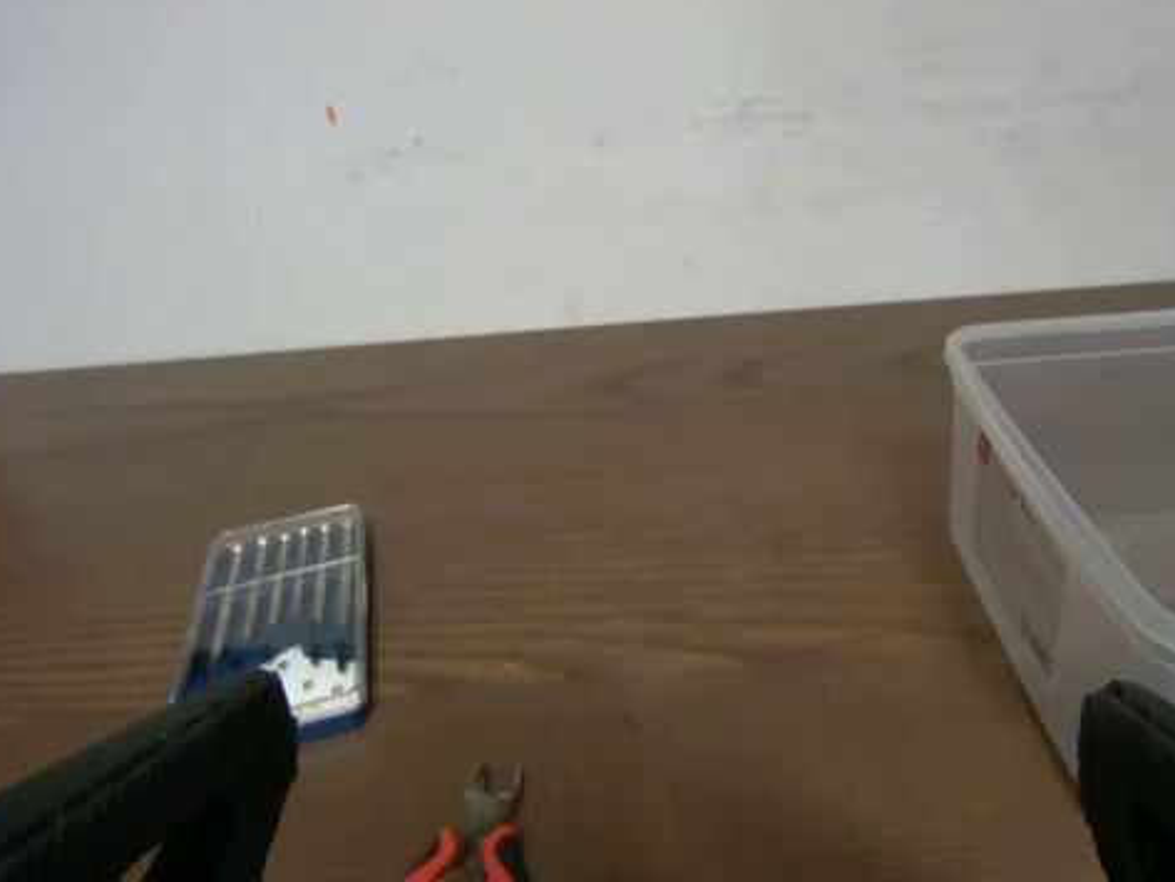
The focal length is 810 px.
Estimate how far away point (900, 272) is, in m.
0.594
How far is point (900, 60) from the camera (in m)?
0.519
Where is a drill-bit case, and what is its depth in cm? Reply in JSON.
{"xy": [281, 587], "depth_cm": 36.3}
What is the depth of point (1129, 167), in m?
0.561
